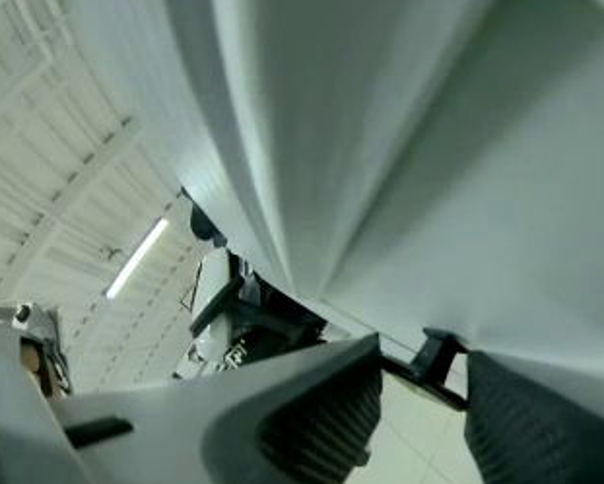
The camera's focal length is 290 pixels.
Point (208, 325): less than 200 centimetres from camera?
yes

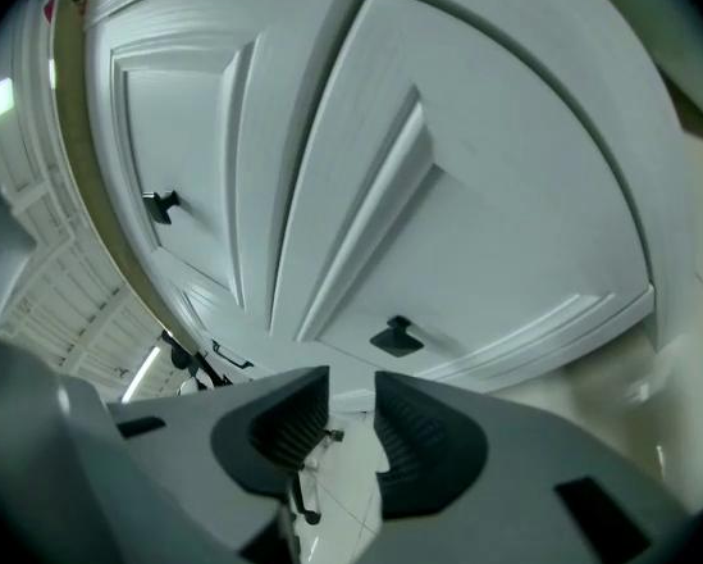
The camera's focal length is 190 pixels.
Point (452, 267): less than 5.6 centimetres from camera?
no

